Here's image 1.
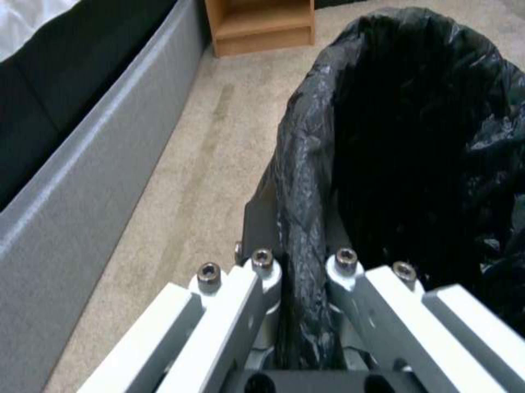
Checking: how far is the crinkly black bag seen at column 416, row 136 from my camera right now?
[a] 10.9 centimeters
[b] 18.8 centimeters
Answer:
b
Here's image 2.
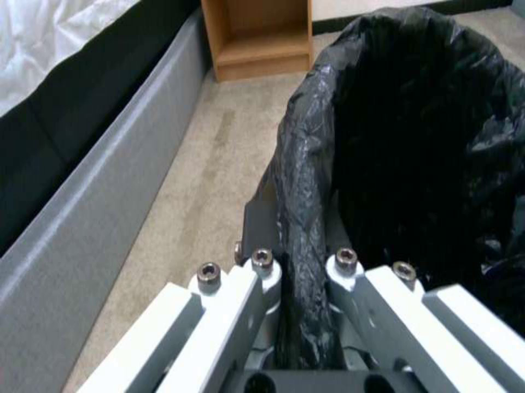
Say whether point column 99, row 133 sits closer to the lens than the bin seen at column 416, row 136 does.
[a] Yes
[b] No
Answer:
b
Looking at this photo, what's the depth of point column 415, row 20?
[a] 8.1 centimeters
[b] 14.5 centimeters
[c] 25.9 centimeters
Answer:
b
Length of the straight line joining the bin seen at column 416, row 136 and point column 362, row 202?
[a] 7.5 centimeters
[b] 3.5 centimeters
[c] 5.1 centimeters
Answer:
c
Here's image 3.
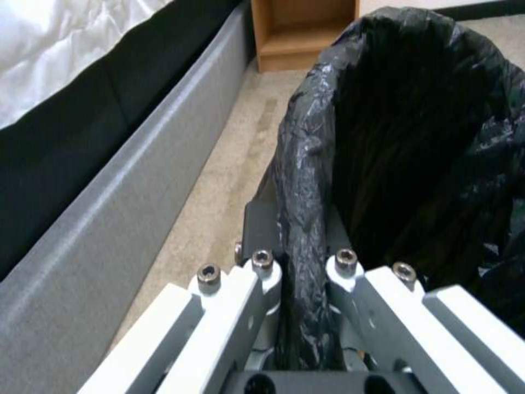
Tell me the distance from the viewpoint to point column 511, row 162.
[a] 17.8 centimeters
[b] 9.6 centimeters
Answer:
a
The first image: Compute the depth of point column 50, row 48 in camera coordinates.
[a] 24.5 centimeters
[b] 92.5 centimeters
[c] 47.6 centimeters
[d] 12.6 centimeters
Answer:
c
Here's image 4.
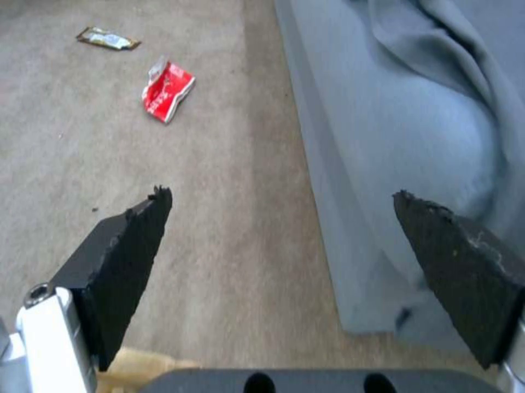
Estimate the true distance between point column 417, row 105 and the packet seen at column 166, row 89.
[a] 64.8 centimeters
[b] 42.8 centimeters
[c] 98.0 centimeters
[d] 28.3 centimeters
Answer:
a
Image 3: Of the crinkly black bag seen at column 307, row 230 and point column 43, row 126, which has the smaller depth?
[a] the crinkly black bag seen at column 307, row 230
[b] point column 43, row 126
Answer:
a
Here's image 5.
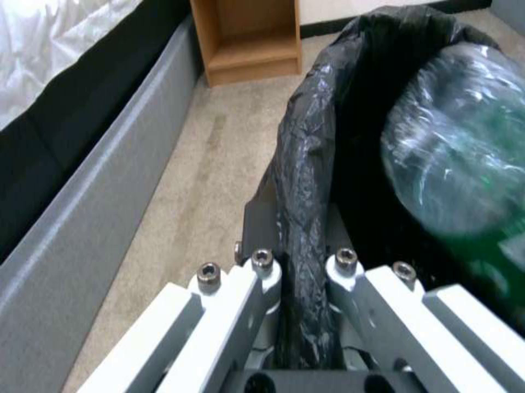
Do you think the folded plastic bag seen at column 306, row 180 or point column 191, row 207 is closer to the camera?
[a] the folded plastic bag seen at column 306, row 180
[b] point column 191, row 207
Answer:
a
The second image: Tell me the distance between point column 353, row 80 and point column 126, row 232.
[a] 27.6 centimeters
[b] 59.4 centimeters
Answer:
b
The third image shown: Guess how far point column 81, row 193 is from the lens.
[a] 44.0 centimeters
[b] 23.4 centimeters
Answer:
a
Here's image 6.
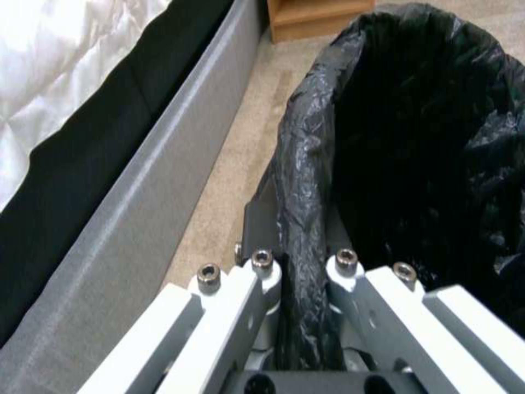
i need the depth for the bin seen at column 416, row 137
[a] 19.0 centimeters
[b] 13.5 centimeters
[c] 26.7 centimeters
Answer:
a
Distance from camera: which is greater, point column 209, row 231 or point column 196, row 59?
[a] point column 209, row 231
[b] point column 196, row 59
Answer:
b
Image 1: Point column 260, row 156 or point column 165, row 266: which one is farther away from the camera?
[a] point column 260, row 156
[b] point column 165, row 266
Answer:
a
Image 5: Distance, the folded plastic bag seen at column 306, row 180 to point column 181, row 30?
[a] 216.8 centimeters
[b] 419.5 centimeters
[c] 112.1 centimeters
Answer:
c
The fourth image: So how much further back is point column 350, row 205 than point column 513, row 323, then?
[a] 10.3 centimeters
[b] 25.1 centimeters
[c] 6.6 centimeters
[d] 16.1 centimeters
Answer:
b
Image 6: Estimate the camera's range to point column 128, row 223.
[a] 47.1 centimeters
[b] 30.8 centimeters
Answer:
a
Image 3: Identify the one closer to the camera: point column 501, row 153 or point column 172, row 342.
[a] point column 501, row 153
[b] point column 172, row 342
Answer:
b
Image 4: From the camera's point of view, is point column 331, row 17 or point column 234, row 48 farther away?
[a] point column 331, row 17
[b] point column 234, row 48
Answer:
b
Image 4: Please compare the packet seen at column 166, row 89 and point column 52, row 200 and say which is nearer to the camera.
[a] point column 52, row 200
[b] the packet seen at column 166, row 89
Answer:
a
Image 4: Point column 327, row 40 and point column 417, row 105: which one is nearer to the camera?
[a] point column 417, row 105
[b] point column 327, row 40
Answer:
a
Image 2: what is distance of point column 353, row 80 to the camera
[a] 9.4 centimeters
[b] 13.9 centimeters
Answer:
b
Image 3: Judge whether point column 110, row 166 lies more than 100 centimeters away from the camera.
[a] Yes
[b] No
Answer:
b
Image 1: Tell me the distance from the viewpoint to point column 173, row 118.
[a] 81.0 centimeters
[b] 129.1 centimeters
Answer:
a
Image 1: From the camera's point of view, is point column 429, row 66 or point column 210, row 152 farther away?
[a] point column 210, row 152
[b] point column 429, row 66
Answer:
a
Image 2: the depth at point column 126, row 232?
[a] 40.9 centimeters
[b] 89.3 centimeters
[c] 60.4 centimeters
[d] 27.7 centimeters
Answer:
c
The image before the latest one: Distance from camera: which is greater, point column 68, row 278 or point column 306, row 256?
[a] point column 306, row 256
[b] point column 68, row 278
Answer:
b
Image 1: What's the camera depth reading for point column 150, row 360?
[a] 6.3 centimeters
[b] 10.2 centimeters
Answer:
a
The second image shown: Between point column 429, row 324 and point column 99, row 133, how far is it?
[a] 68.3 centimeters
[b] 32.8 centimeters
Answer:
a
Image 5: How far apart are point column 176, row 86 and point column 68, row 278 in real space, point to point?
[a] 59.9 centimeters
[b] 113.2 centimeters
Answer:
a
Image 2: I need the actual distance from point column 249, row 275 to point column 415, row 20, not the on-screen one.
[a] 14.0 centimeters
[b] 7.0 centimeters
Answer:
a
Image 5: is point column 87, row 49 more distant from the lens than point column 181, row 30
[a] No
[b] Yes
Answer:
a
